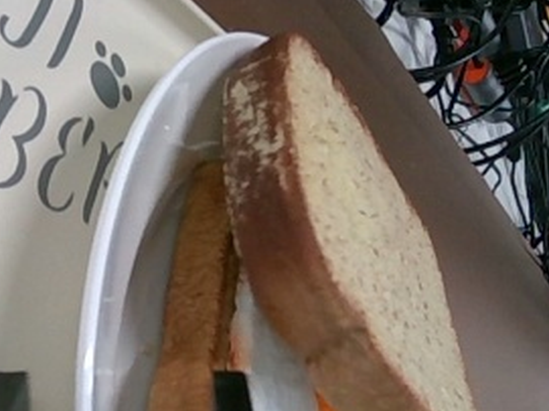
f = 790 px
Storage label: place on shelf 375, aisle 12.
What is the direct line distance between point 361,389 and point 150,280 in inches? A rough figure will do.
From point 361,389 to point 150,280 it is 2 inches.

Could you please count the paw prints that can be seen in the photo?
There is one paw print in view.

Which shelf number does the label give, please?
Shelf 375

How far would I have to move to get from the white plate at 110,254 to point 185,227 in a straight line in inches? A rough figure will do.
The real-world distance between the white plate at 110,254 and point 185,227 is approximately 2 inches.

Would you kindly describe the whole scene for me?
A thick piece of bread with a brown crust rests in a white dish, beside a long brown item. To the left is a cream-coloured item with dark lettering and a printed decoration. A tangle of dark cables lies in the upper right corner.

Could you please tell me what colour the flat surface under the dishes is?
The flat surface is brown.

